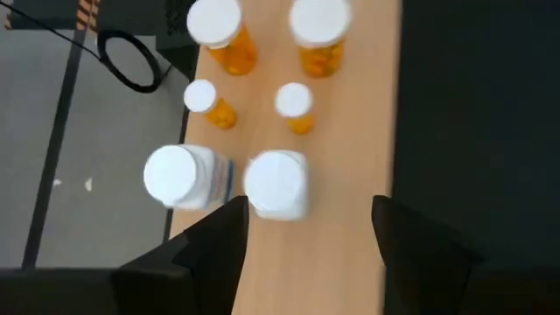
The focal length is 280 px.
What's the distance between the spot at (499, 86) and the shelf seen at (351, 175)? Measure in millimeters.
approx. 188mm
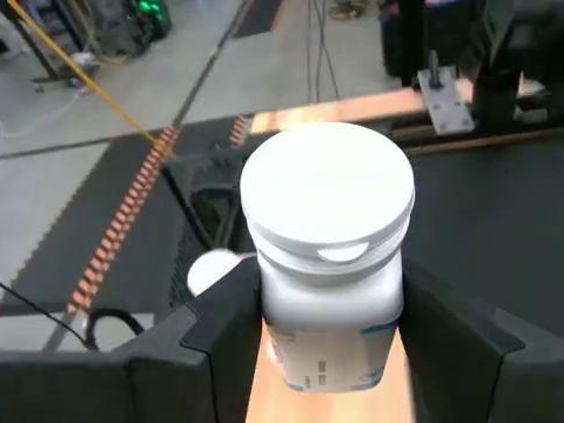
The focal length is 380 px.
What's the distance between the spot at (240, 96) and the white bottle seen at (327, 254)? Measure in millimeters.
approx. 2881mm
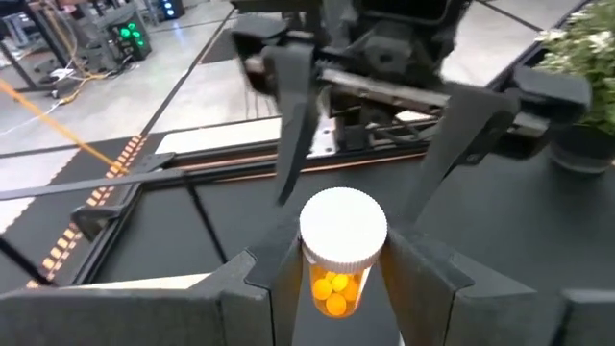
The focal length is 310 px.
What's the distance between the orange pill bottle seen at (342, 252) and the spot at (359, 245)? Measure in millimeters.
approx. 5mm
